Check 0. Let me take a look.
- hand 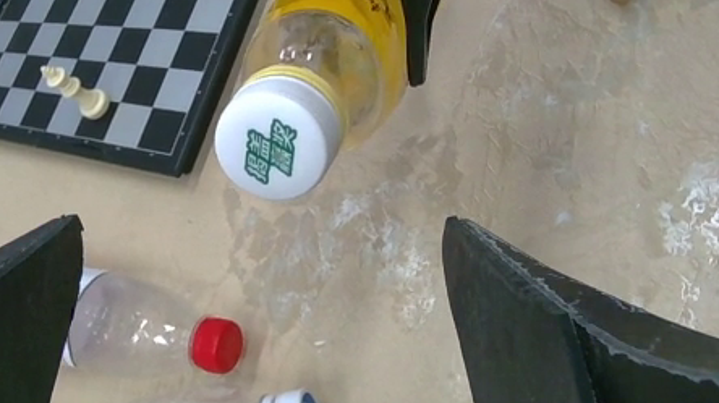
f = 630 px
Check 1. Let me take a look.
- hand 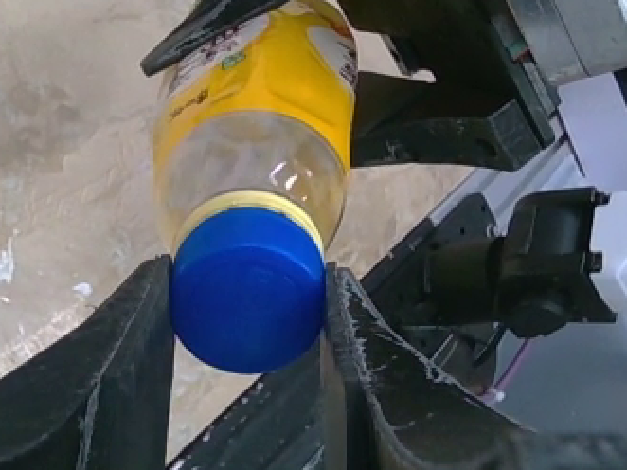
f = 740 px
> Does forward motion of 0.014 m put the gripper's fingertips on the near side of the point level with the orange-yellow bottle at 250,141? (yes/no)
yes
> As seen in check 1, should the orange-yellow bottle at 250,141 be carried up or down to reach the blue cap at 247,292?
down
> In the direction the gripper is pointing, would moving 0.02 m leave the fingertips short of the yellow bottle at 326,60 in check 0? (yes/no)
yes
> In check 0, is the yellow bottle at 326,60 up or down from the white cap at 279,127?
up
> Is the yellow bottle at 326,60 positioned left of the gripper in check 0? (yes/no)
no
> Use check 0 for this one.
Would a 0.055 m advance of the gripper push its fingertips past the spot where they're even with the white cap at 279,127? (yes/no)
yes
